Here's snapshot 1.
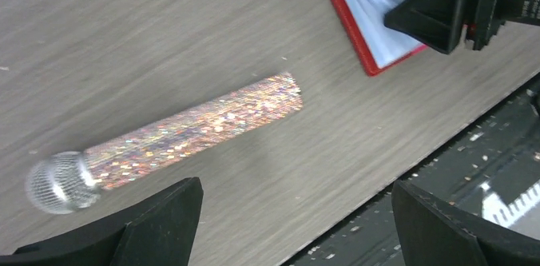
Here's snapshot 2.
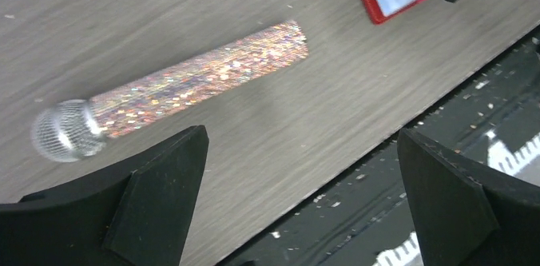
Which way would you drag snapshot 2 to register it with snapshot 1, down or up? Down
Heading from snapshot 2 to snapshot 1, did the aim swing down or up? Up
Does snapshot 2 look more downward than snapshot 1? Yes
